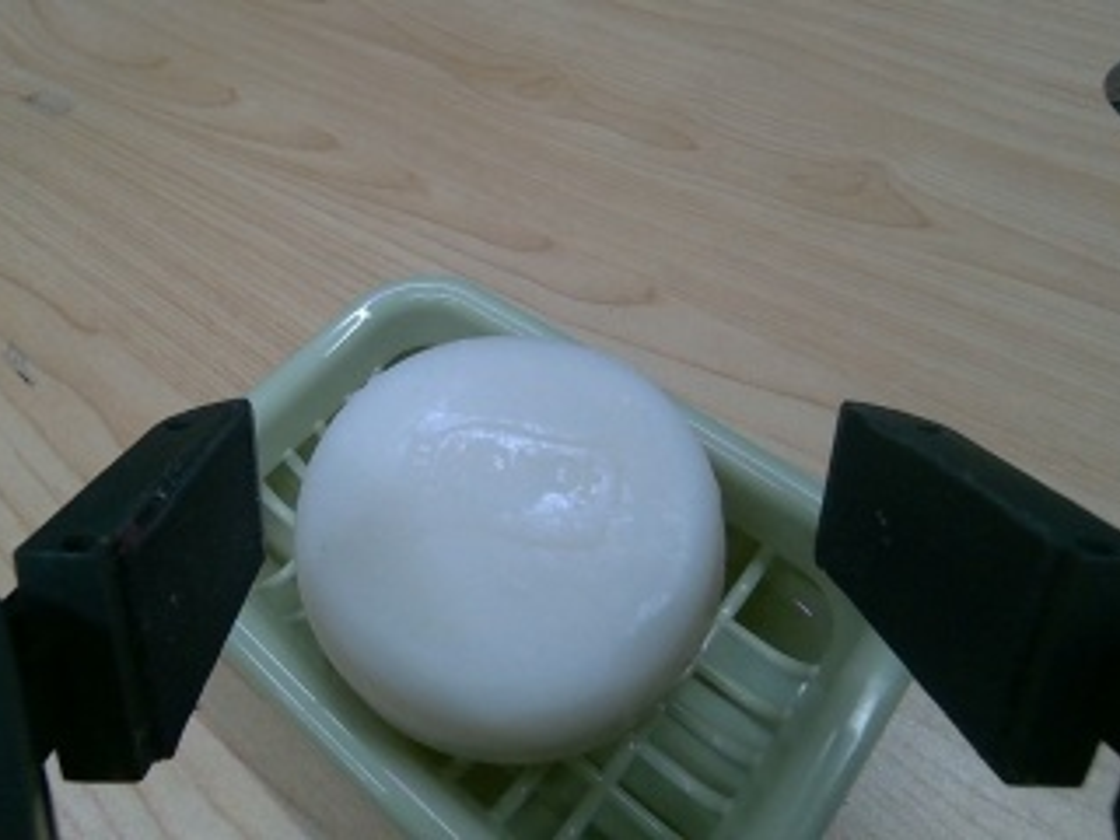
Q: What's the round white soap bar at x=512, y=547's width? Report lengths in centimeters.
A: Looks like 6.2 cm.
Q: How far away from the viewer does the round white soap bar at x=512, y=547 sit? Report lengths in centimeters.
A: Estimated at 10.7 cm.
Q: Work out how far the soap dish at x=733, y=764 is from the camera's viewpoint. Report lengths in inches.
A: I'd estimate 4.6 in.
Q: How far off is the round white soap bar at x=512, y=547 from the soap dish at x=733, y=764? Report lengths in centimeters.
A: The distance is about 5.1 cm.
